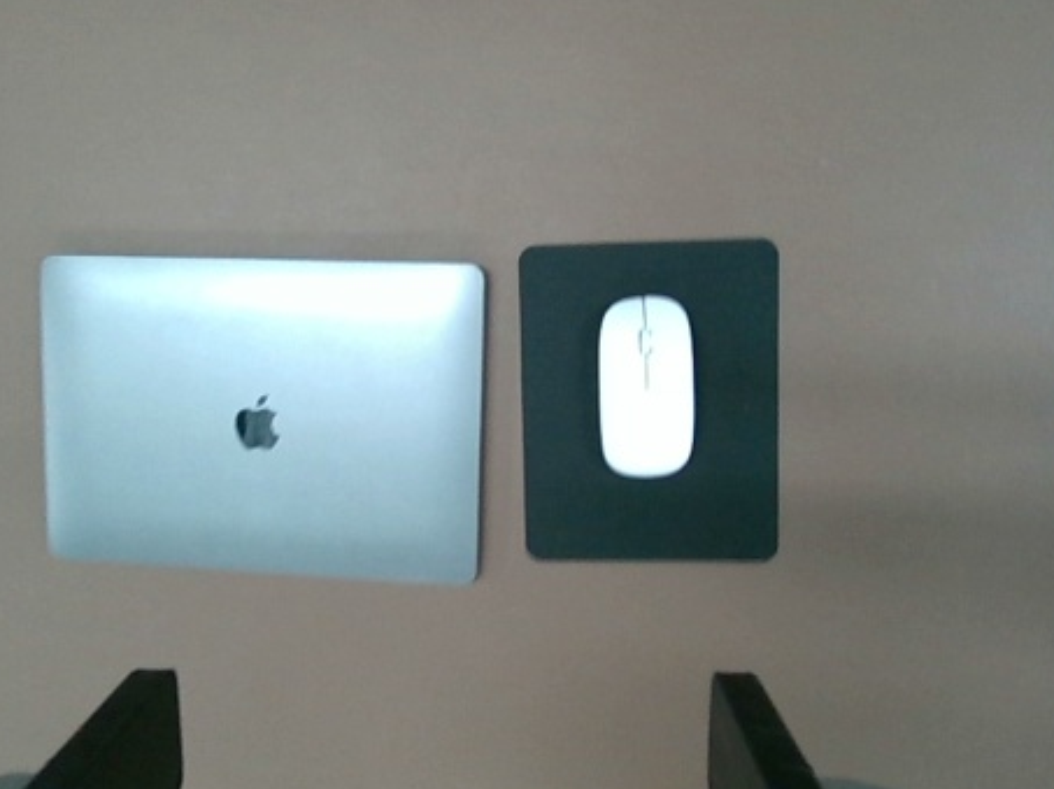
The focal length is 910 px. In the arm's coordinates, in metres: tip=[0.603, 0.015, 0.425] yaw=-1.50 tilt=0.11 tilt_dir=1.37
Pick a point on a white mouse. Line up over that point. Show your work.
White mouse: at (645, 354)
Going straight down, the gripper lands at: (553, 432)
Gap right in the image ≈ 0.059 m
Gap up in the image ≈ 0.051 m
Image right, in the arm's axes = (cos(yaw), sin(yaw)) = (cos(-1.50), sin(-1.50)) = (0.071, -0.997)
Image up, in the arm's axes = (-sin(yaw), cos(yaw)) = (0.997, 0.071)
Move = gap right × image right + gap up × image up = 0.059 × (0.071, -0.997) + 0.051 × (0.997, 0.071) = (0.055, -0.055) m
New position = tip + move = (0.603, 0.015) + (0.055, -0.055) = (0.658, -0.040) m
Length of the move = √(0.055² + (-0.055)²) = 0.078 m
Lined up before the move (within 0.02 m)? 0.078 ≥ 0.02, so no
